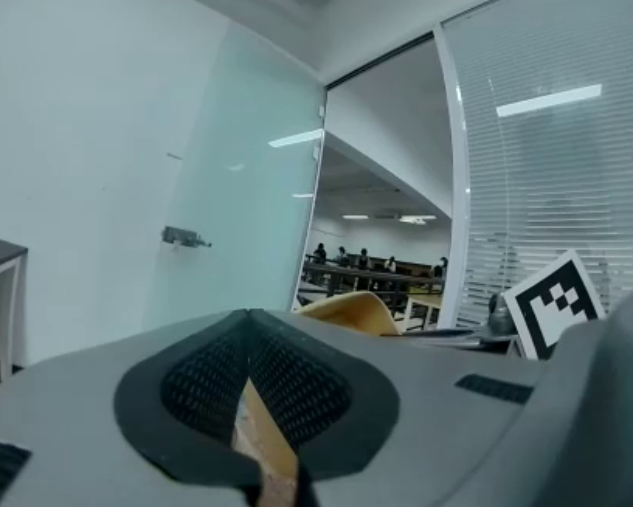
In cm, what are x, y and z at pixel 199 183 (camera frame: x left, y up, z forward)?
(63.0, 37.0, 112.6)

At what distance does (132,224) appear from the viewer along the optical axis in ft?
3.213

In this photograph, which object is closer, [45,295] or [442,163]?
[45,295]

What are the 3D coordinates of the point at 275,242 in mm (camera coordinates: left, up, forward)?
(269, 68, 1559)

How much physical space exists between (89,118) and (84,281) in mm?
884

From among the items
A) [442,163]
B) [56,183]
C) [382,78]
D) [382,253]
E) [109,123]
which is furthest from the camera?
[382,253]

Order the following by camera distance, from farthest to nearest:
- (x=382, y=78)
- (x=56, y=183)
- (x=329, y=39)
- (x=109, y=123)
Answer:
(x=382, y=78)
(x=329, y=39)
(x=109, y=123)
(x=56, y=183)

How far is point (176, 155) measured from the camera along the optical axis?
3.519 feet

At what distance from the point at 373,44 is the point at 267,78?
0.903m

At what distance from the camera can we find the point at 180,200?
1064mm

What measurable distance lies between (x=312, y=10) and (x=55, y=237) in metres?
3.299

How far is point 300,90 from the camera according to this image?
5.132ft

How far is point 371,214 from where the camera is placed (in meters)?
5.795

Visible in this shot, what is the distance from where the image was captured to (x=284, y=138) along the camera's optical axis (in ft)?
4.939

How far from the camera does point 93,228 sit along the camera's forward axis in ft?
2.758

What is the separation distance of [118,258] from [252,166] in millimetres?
959

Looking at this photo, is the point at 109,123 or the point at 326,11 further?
the point at 326,11

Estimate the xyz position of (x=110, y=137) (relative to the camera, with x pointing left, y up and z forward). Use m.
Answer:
(1.043, 0.571, 0.800)

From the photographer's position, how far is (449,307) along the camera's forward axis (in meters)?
1.034

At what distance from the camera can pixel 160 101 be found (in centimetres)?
93.5

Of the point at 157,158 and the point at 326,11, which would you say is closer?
the point at 157,158

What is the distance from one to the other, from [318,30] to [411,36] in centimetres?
131.9

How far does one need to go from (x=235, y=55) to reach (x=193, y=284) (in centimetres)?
151.5
